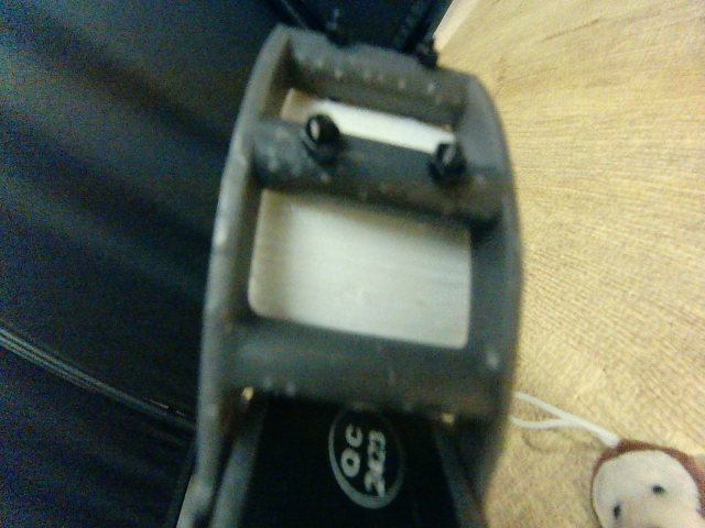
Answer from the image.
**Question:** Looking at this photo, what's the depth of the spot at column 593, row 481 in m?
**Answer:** It's about 0.132 meters away.

